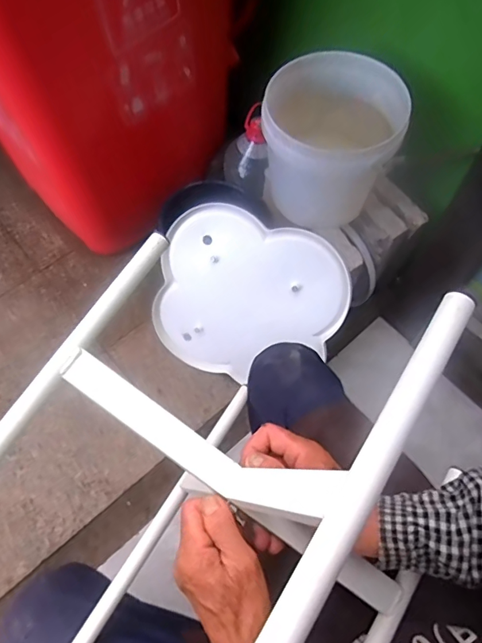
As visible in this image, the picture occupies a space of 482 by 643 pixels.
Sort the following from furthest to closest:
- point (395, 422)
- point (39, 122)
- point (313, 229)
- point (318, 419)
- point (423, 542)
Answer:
point (313, 229)
point (39, 122)
point (318, 419)
point (423, 542)
point (395, 422)

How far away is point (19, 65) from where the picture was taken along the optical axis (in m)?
0.70

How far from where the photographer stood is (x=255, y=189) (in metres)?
1.04

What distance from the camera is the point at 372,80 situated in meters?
0.77

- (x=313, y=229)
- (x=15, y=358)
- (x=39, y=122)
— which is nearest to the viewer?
(x=39, y=122)

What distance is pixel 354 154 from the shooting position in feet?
2.35

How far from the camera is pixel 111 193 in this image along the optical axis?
1015 mm

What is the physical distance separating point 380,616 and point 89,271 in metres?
1.00

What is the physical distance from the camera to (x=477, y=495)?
1.227 feet

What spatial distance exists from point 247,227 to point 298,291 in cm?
16.2

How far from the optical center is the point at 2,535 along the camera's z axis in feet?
3.11

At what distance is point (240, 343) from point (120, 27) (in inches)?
24.25

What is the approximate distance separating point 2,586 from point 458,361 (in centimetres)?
105.9

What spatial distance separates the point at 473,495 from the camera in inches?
14.75

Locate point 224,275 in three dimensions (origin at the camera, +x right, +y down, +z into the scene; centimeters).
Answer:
(-3.5, -9.5, 95.2)

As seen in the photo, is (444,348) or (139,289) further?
(139,289)

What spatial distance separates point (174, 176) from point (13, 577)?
3.003 ft

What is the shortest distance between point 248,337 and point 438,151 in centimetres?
52.2

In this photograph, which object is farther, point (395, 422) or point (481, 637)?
point (481, 637)

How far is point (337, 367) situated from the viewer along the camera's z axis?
1.11 m

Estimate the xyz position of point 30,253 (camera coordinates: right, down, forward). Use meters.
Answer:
(-0.555, -0.179, 1.213)

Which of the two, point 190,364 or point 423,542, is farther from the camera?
point 190,364

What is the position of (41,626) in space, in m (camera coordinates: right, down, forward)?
(-0.229, 0.349, 0.526)
